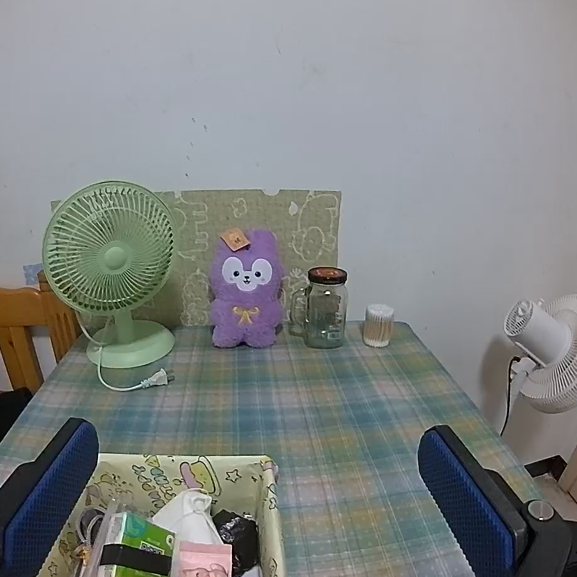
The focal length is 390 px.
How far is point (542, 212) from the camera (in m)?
0.746
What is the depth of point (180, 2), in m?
0.562
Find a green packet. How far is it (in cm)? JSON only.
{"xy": [134, 557], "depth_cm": 23.2}
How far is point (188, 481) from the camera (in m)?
0.323
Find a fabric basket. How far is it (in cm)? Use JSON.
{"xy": [239, 483], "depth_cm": 32.6}
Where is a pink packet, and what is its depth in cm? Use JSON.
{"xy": [204, 565], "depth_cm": 23.9}
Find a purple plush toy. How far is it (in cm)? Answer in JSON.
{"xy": [246, 312], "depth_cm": 69.7}
